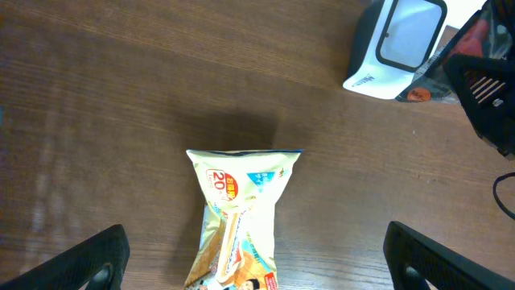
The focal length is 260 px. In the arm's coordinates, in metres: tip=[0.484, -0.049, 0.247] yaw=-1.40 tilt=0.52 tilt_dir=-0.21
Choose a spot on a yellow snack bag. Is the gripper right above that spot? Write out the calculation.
Yellow snack bag: pixel (244, 176)
Spot straight below the gripper: (221, 181)
Offset right in the picture ≈ 0.025 m
Offset up in the picture ≈ 0.005 m
Picture right, in the arm's axes = (cos(yaw), sin(yaw)) = (cos(-1.40), sin(-1.40)) = (0.170, -0.985)
Picture up, in the arm's axes = (-sin(yaw), cos(yaw)) = (0.985, 0.170)
Move = offset right × picture right + offset up × picture up = 0.025 × (0.170, -0.985) + 0.005 × (0.985, 0.170) = (0.009, -0.024) m
Goal = tip + move = (0.484, -0.049) + (0.009, -0.024) = (0.493, -0.073) m
Distance to move = √(0.009² + (-0.024)²) = 0.026 m
Lined up (within 0.02 m)? 0.026 ≥ 0.02, so no
